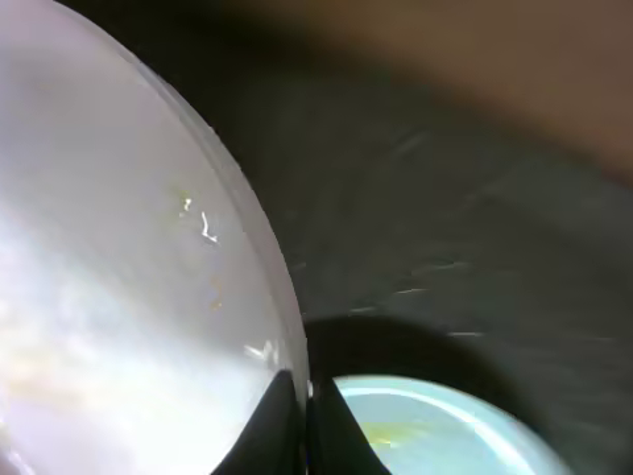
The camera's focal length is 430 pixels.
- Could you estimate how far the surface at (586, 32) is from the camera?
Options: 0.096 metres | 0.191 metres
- 0.191 metres
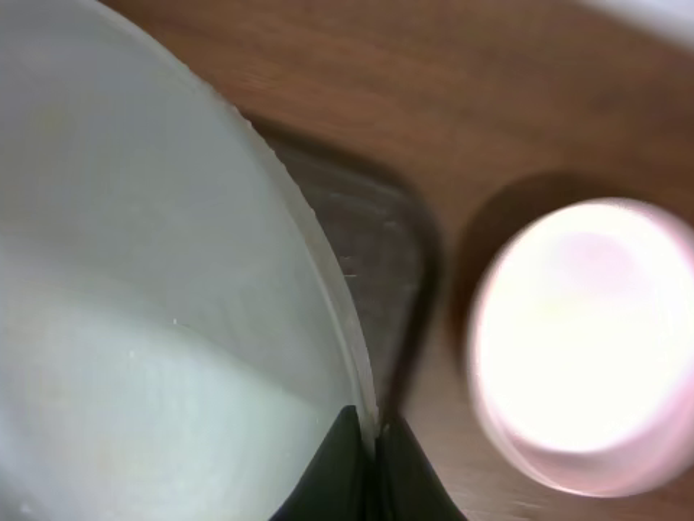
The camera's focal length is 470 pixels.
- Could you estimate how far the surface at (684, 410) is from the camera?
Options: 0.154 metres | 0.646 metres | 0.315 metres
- 0.315 metres
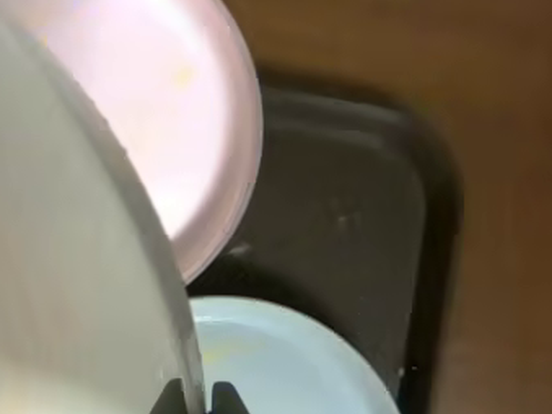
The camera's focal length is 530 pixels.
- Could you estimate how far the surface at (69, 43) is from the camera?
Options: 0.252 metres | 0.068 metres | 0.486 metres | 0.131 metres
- 0.252 metres
